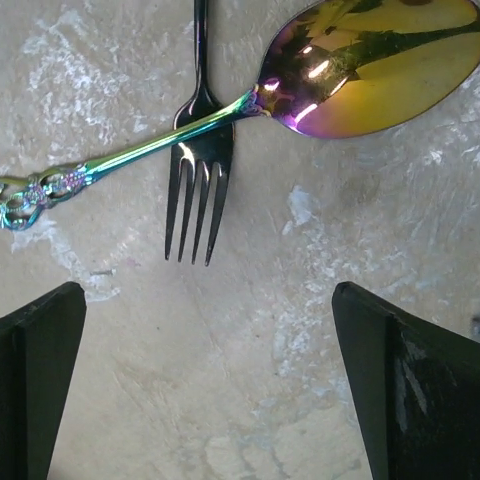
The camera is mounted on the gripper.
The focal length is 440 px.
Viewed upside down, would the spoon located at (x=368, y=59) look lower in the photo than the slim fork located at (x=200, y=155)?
Yes.

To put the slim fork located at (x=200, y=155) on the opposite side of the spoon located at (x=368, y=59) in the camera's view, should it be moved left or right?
Right.

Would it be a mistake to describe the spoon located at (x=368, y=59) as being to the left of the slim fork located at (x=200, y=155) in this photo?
Yes.

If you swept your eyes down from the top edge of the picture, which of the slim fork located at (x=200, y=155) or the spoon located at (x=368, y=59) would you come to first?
The spoon.

